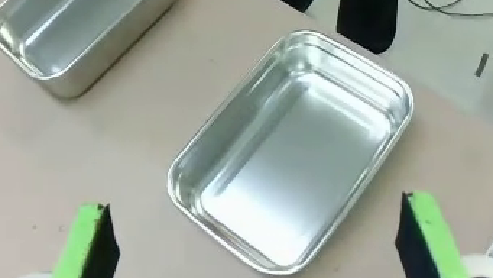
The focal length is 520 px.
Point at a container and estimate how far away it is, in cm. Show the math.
Pixel: (278, 165)
Edges: (219, 240), (362, 58)
Size in pixels = √((362 - 219)² + (240 - 58)²) = 231 px
Actual size ≈ 18.8 cm
Distance = focal length × actual size / size in pixels = 520 × 18.8 / 231 = 42.3 cm
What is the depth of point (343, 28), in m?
1.36
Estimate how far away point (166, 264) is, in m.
0.40
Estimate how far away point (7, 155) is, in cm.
47.5
